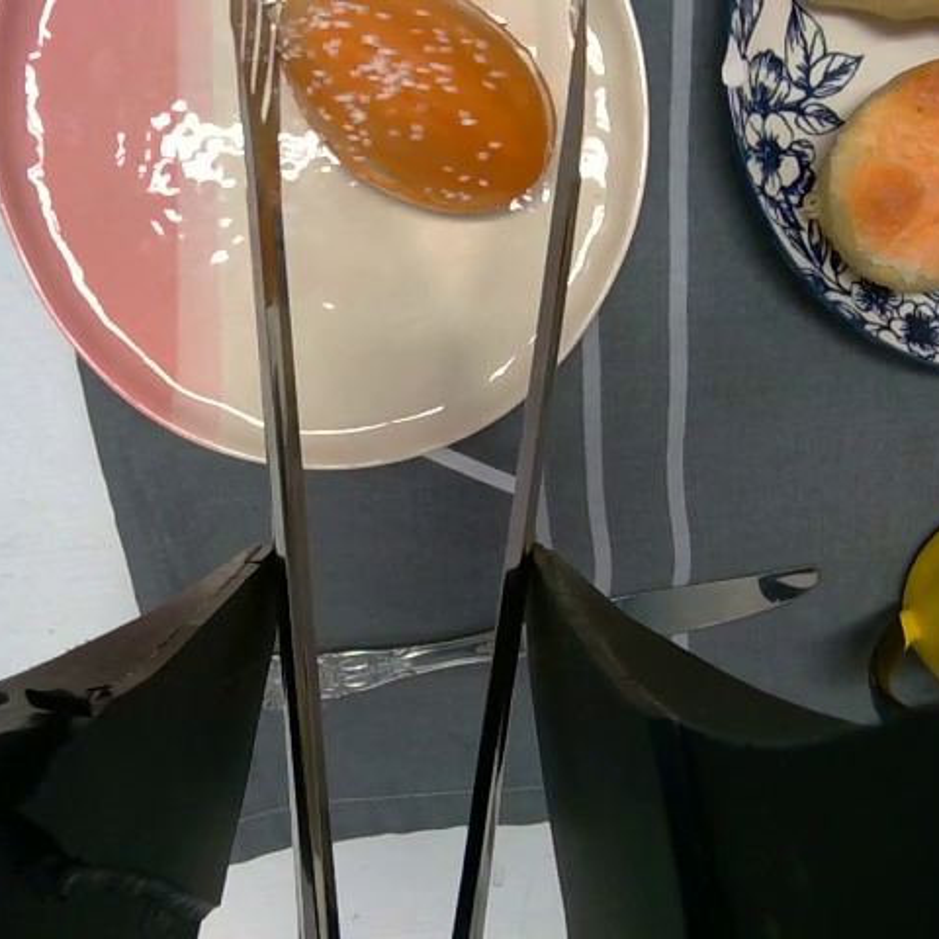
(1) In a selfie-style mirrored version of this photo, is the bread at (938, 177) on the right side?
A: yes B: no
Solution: B
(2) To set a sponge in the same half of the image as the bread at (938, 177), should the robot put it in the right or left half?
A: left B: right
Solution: B
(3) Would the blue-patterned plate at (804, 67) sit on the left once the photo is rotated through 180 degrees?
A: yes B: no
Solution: A
